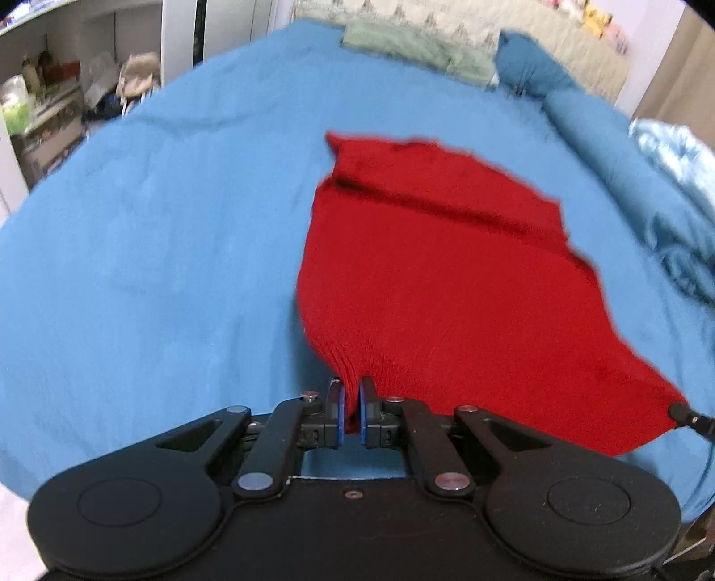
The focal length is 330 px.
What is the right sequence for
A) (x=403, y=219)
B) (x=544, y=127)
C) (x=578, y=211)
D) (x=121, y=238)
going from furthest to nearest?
(x=544, y=127) > (x=578, y=211) > (x=403, y=219) > (x=121, y=238)

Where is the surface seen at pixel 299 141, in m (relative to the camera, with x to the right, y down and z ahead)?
(-0.082, -0.260, 0.457)

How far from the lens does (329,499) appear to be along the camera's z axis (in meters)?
0.058

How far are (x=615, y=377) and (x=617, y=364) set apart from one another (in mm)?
25

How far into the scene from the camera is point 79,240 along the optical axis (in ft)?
0.880

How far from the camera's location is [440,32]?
112.5cm

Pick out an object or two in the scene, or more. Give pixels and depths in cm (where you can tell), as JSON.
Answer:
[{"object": "light blue cloth", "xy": [683, 158]}, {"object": "red knitted garment", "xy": [438, 267], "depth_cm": 34.2}, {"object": "blue bedsheet", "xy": [156, 246], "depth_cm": 29.1}, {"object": "patterned pillow", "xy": [491, 27]}, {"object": "pale green folded cloth", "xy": [415, 48], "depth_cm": 96.9}]

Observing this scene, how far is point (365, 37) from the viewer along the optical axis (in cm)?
95.7

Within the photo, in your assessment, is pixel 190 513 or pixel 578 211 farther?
pixel 578 211

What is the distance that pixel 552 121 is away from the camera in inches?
37.24

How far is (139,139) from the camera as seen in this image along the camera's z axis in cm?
38.4

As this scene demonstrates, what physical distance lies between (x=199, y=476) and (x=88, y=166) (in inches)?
19.89

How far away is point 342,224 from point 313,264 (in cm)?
7.0

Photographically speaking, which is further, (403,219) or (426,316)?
(403,219)

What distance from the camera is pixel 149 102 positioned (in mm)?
449

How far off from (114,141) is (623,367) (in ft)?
2.613

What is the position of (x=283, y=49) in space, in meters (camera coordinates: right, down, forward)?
(-0.222, -0.830, 0.792)

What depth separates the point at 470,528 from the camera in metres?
0.047
